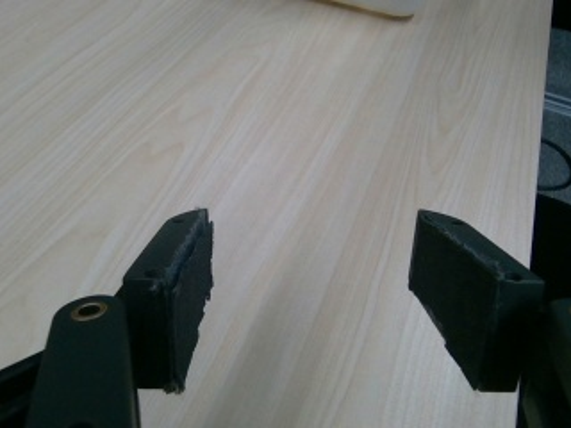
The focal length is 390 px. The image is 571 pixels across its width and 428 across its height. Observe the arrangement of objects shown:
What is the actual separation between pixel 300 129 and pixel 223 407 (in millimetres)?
189

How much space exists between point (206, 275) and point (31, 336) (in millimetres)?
155

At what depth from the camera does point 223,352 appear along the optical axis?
0.196 metres

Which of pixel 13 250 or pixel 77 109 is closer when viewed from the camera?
pixel 13 250

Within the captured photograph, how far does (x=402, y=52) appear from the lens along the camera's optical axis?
34.3 centimetres

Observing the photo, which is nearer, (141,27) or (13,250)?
(13,250)

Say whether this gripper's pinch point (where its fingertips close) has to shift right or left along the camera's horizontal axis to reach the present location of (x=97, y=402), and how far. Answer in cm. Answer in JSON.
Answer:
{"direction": "left", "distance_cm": 3.2}

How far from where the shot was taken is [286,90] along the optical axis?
1.009 feet

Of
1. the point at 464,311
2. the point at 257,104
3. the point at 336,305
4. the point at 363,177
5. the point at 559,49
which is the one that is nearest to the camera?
the point at 464,311

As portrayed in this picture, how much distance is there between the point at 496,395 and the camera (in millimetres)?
192

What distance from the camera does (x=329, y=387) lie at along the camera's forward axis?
18.9cm

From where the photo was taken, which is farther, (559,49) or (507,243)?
(559,49)

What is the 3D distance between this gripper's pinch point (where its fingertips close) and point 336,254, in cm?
12.0

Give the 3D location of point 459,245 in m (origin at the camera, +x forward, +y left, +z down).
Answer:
(0.082, -0.037, 0.007)

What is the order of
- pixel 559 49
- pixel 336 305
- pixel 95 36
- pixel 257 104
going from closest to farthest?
pixel 336 305 < pixel 257 104 < pixel 95 36 < pixel 559 49

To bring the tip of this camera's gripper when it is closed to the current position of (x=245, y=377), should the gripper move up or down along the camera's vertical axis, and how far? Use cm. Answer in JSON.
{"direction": "down", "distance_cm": 7.3}

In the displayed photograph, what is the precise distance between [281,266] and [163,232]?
14.0 centimetres

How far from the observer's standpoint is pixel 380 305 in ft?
0.703

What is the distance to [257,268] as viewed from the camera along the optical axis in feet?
0.729

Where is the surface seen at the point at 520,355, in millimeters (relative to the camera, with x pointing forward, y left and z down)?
(73, -44, 27)

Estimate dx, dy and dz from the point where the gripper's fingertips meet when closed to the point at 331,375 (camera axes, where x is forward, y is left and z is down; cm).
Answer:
(7.9, -1.5, 7.3)

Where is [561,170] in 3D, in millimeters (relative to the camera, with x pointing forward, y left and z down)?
(1209, -855, -136)

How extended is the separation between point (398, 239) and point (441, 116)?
122mm

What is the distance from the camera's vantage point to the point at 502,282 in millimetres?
70

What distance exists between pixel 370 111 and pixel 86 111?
0.213 m

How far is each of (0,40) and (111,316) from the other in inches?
14.69

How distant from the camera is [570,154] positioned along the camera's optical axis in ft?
4.098
